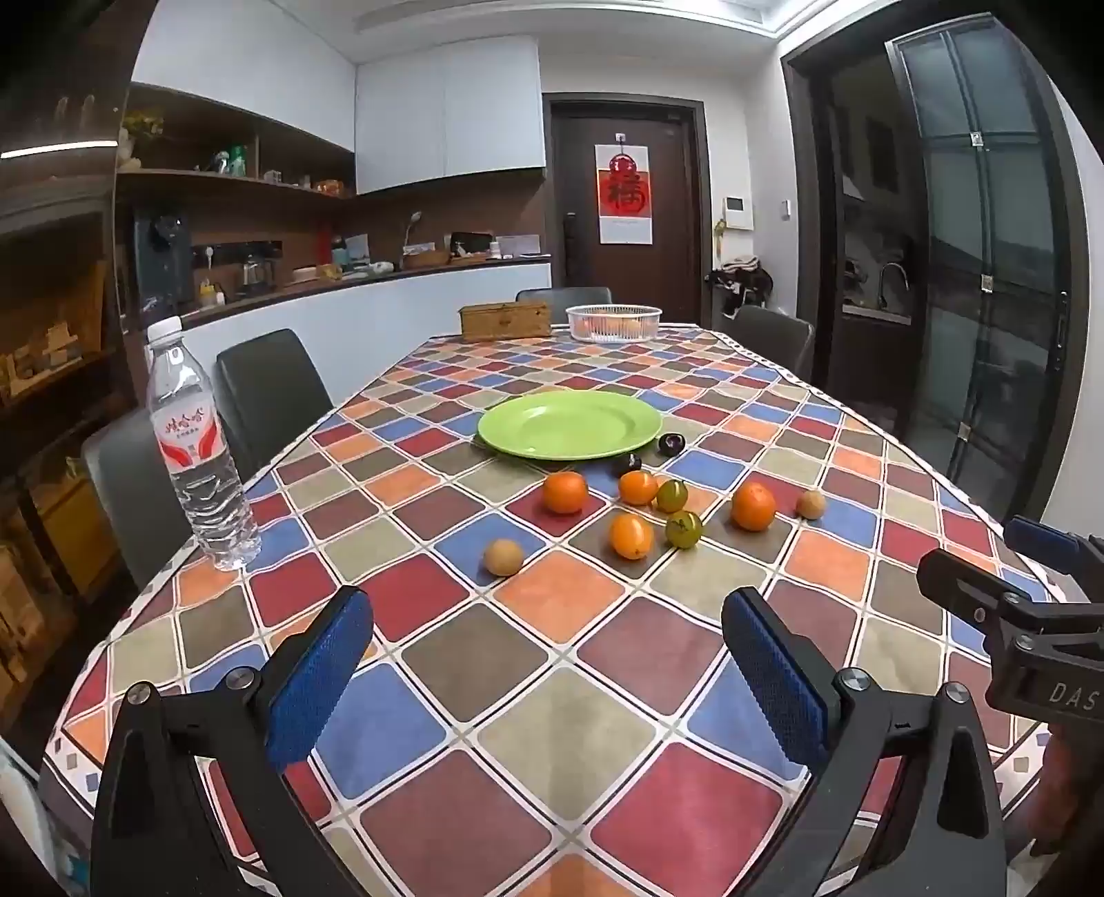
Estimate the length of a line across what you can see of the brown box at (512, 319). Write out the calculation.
Real size ≈ 24.1 cm
Edge pixels: (461, 324), (549, 317)
Size in pixels = √((549 − 461)² + (324 − 317)²) = 88 px
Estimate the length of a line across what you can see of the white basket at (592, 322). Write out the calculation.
Real size ≈ 23.2 cm
Edge pixels: (568, 323), (658, 323)
Size in pixels = 658 − 568 = 90 px
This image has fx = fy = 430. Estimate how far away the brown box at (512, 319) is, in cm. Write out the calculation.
Depth = focal length × real size / size in pixels = 430 × 24.1 / 88 = 117.8 cm
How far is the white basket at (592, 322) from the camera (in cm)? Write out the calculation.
Depth = focal length × real size / size in pixels = 430 × 23.2 / 90 = 110.8 cm
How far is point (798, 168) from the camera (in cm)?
139.3
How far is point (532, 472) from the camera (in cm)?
42.3
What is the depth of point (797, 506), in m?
0.325
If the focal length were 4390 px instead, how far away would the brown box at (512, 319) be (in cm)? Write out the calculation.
Depth = focal length × real size / size in pixels = 4390 × 24.1 / 88 = 1202.3 cm
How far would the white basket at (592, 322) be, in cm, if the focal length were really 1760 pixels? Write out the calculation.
Depth = focal length × real size / size in pixels = 1760 × 23.2 / 90 = 453.7 cm
